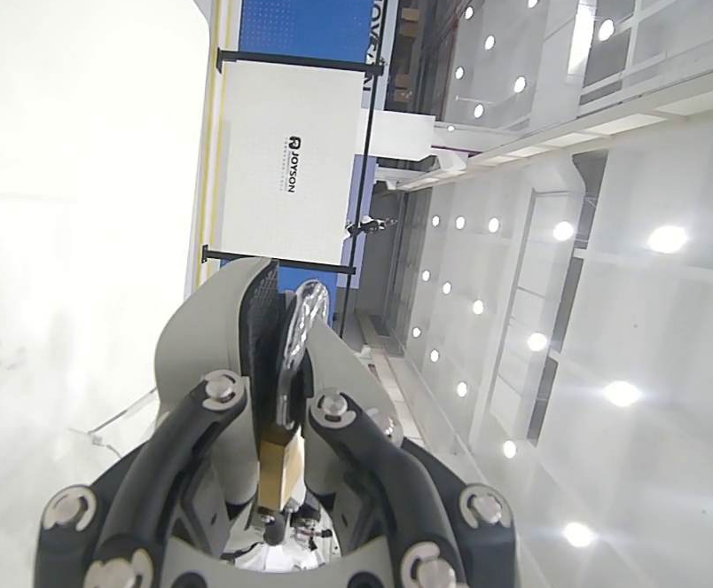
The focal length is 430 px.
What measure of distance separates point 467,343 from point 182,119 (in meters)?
5.846

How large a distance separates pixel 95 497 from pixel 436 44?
24.228 ft

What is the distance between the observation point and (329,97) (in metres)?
2.946

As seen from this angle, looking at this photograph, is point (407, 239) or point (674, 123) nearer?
point (674, 123)

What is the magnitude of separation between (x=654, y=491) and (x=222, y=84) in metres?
4.383

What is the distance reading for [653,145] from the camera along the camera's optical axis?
3650 mm

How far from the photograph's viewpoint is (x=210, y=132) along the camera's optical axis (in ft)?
9.369

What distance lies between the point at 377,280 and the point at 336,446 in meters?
7.398

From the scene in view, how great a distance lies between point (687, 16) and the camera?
3192 millimetres

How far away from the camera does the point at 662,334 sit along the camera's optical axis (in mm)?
3482

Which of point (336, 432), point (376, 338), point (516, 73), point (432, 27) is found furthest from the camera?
point (376, 338)

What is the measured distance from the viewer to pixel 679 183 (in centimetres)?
340.9

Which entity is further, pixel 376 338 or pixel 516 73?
pixel 376 338

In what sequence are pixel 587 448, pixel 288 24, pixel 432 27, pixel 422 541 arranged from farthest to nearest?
pixel 432 27, pixel 587 448, pixel 288 24, pixel 422 541

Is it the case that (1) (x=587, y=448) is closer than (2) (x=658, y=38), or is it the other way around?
(2) (x=658, y=38)

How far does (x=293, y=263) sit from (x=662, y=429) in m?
3.013

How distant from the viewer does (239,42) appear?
111.00 inches

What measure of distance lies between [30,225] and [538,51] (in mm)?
5636

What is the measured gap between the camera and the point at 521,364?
510.4 centimetres

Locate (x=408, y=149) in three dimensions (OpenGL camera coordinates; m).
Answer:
(0.586, 1.652, -5.005)

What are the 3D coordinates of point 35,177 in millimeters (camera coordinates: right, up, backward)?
(-216, 80, -254)

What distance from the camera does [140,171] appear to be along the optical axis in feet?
1.388

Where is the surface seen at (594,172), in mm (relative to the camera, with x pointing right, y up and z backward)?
(2263, 1160, -4377)
